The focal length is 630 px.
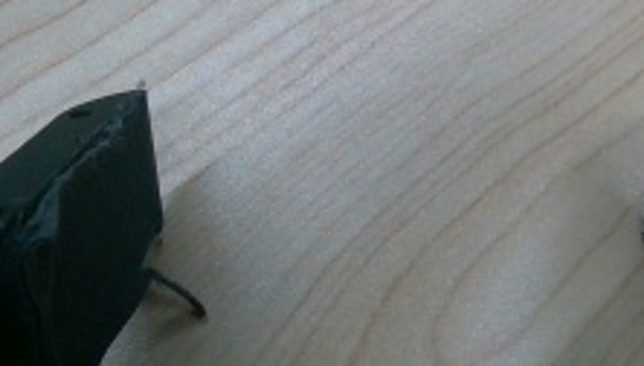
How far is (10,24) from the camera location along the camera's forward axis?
118 millimetres

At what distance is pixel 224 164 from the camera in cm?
10.6

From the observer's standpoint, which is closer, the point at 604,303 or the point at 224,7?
the point at 604,303

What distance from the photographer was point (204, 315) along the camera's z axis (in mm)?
97

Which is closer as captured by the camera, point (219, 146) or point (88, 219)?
point (88, 219)

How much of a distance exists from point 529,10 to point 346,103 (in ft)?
0.129

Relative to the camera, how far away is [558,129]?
0.344ft

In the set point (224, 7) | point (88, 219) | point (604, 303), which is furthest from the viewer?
point (224, 7)

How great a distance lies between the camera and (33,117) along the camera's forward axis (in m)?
0.111

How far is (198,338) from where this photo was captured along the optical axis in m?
0.096

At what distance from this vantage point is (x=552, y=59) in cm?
11.0

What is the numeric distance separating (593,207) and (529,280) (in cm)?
1.7

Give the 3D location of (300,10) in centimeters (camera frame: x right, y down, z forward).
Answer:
(-0.4, -3.2, 11.6)

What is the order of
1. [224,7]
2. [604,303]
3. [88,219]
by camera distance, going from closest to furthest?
[88,219] < [604,303] < [224,7]

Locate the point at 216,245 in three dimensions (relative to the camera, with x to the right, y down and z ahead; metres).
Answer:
(-0.016, 0.010, 0.101)

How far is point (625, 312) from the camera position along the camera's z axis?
93 mm

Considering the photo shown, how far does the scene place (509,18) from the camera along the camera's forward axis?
0.372 feet

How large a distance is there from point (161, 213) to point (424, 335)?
0.045 metres

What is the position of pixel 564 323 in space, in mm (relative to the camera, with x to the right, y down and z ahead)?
(36, 21, 93)

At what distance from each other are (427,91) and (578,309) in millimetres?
43

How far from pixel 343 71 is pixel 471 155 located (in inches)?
1.06

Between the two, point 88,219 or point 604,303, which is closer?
point 88,219

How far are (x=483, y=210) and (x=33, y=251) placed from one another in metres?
0.065
